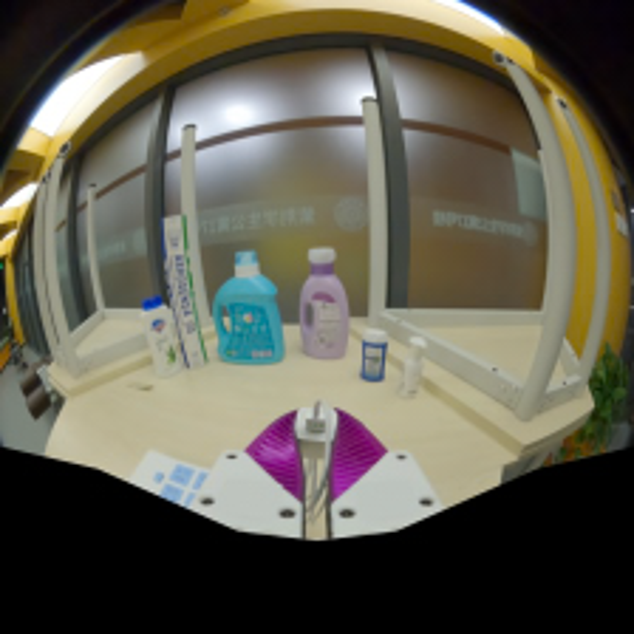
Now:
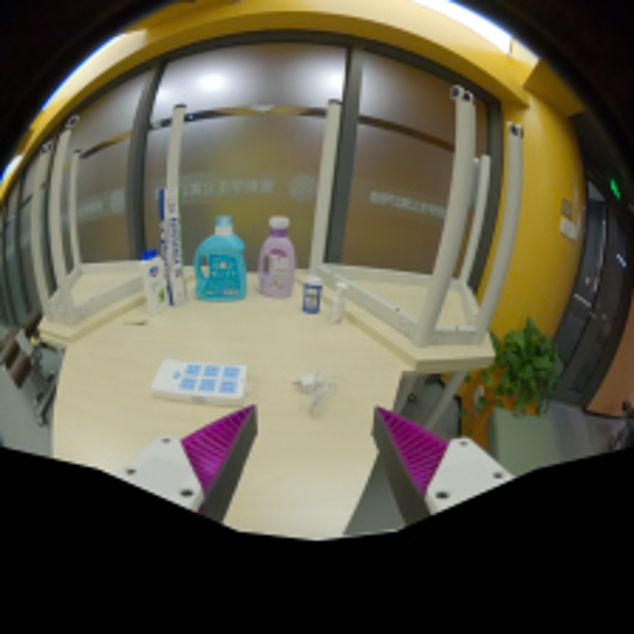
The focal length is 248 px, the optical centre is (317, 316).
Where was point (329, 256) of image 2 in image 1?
[392, 298]
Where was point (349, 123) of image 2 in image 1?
[392, 129]
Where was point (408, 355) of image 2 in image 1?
[512, 437]
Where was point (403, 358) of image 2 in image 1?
[504, 442]
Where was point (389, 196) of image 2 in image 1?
[455, 216]
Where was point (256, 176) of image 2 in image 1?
[292, 205]
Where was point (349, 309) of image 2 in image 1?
[427, 374]
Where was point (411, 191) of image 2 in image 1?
[478, 206]
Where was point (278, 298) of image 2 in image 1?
[328, 360]
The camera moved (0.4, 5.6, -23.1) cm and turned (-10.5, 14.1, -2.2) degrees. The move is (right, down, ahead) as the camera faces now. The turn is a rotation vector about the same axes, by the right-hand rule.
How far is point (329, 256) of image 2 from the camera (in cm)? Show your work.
In image 1: (392, 298)
Lens distortion: small
With the camera's turn undone = (392, 298) rotated by (10.5, -14.1, 2.2) degrees = (331, 254)
Shift in x = 331 − 329 = 2 px, too small to triangulate
Estimated depth ≈ 107.9 cm
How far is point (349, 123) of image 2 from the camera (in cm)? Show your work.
In image 1: (392, 129)
Lens distortion: too large to triangulate
Estimated depth ≈ 77.8 cm
